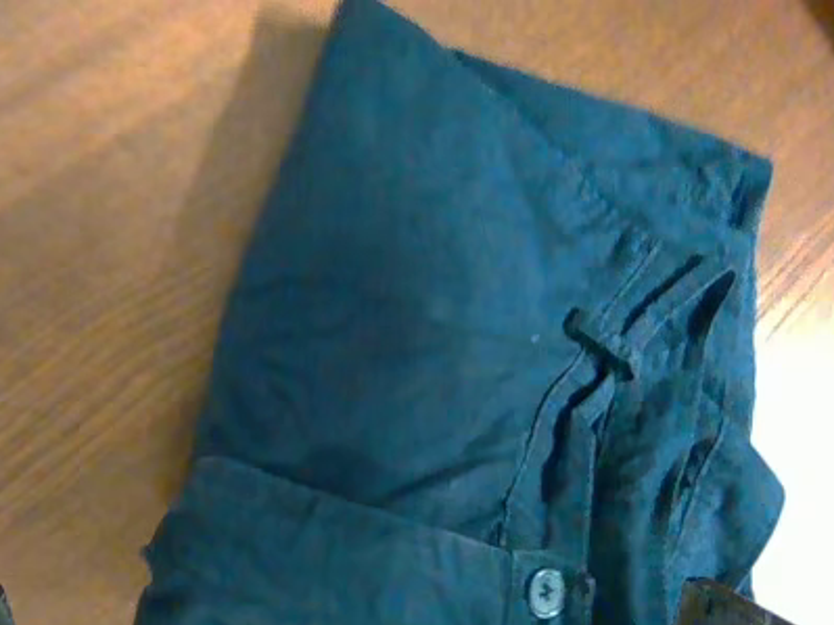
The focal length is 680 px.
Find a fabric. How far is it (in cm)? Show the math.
Position in the image: (475, 427)
Edges: (227, 315), (780, 499)
Span in the image = sqrt((780 - 227)**2 + (499 - 315)**2) = 583 px
Physical span ~ 25.4 cm
Distance from the camera = focal length * physical span / span in the image = 680 * 25.4 / 583 = 29.6 cm
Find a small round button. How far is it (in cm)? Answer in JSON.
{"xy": [548, 582], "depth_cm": 24.4}
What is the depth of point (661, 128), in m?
0.35
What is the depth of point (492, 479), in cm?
27.1
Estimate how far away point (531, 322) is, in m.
0.30
